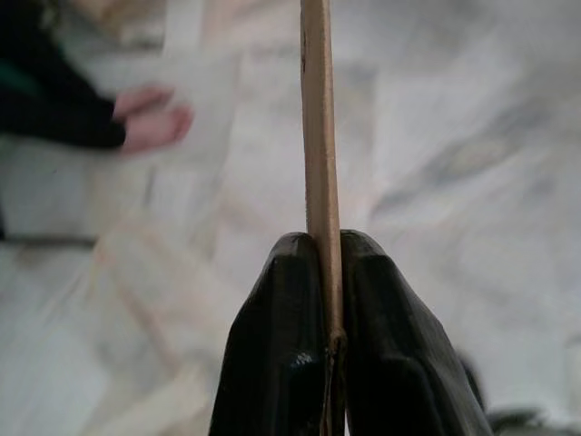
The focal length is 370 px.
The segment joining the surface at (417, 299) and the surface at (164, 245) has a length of 83.8 centimeters.
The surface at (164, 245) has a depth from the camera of 84.1 centimeters.
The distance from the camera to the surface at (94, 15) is 92.8 centimeters.
